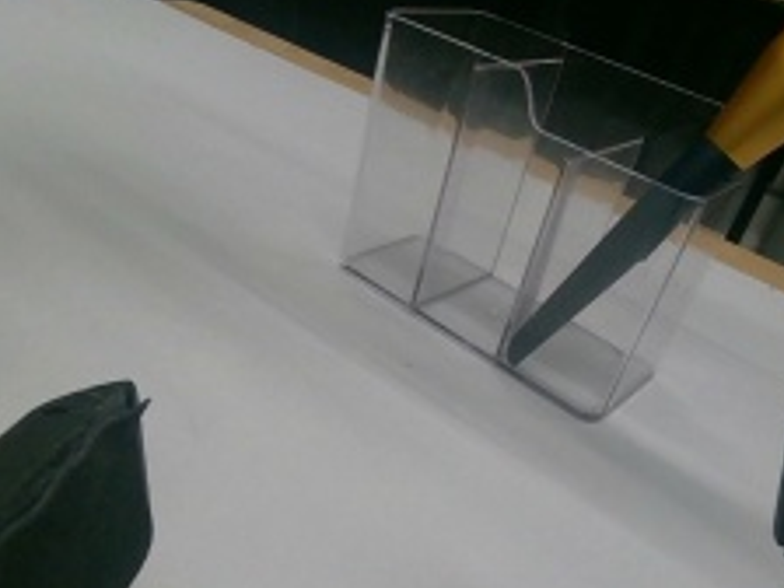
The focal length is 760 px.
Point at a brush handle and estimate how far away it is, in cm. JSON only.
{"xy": [701, 169], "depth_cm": 23.4}
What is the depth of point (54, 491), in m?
0.070
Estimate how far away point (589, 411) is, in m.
0.264
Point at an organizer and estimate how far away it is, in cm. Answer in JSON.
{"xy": [526, 134], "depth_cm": 24.0}
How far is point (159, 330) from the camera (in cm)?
25.5
